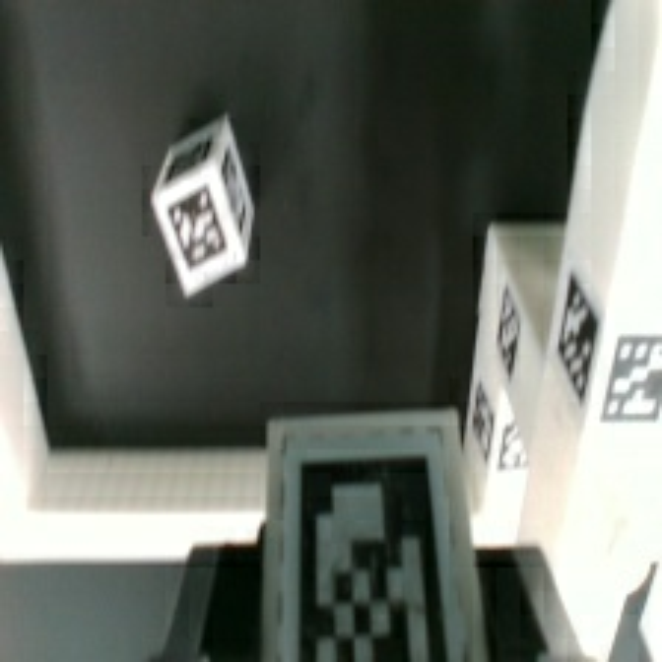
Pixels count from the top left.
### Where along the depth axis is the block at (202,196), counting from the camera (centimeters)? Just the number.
20.2

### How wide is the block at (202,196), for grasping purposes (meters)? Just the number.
0.044

